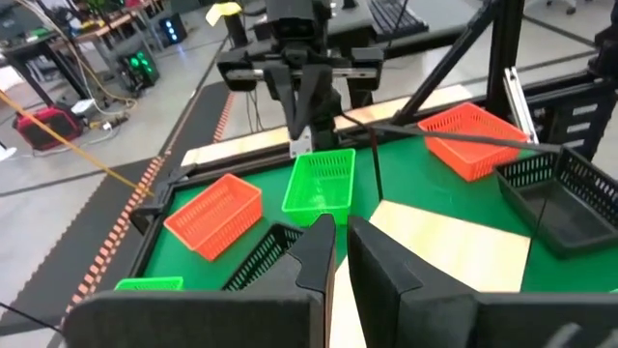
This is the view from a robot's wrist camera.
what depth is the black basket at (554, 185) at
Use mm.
478
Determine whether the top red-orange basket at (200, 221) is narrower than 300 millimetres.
Yes
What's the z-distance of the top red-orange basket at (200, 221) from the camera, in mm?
590
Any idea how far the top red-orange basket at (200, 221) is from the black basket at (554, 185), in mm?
600
